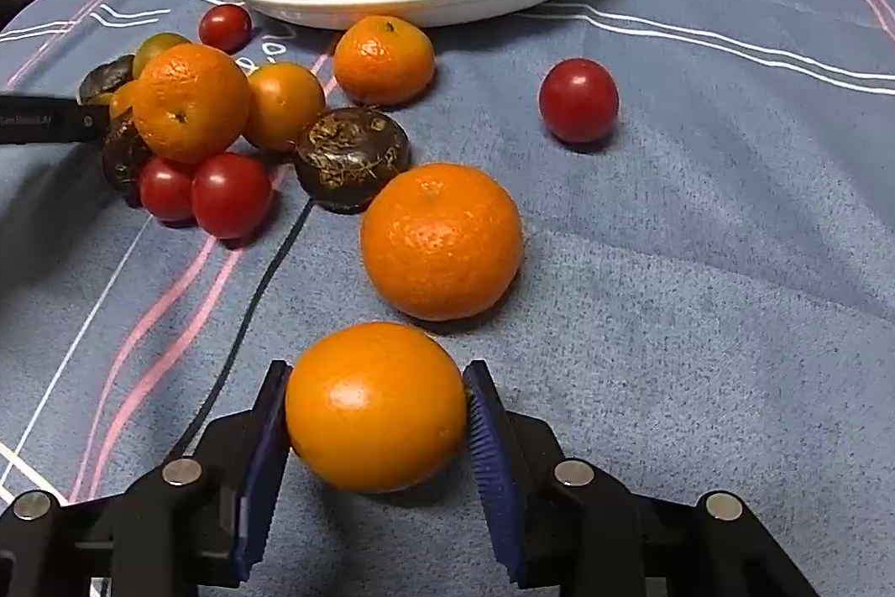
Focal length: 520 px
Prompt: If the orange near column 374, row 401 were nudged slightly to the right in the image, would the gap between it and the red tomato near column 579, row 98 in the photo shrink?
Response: yes

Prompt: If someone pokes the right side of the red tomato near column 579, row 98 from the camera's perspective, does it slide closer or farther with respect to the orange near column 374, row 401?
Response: closer

